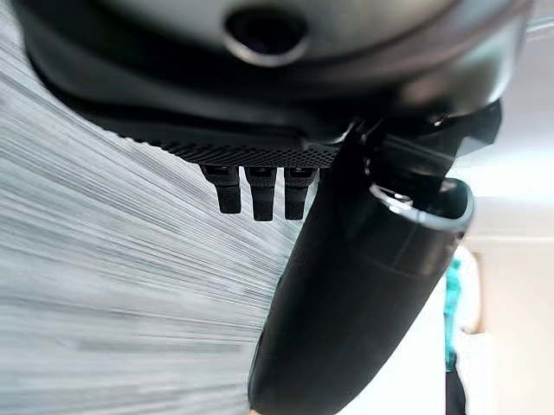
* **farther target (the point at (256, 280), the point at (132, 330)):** the point at (256, 280)
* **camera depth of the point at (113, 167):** 0.503 m
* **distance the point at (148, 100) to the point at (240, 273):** 0.800 m
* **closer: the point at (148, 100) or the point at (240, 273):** the point at (148, 100)
